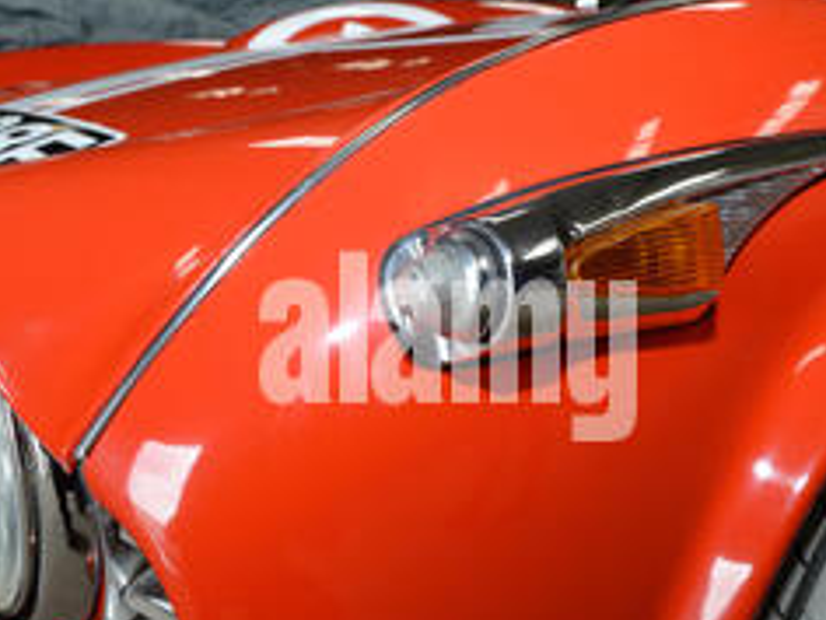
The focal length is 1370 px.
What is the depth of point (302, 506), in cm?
96.6
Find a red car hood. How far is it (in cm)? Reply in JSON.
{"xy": [82, 194], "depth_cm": 113.5}
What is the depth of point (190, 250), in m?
1.05
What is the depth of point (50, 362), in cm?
100.9
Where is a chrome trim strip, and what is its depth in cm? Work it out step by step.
Position in the image: (299, 197)
Edges: (75, 457), (642, 8)
Size in the image = √((642 - 75)² + (457 - 8)²) = 723 px
Real size ≈ 54.2 cm
Depth = focal length · real size / size in the image = 1370 · 54.2 / 723 = 102.7 cm
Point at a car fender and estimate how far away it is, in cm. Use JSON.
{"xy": [621, 544], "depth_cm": 106.7}
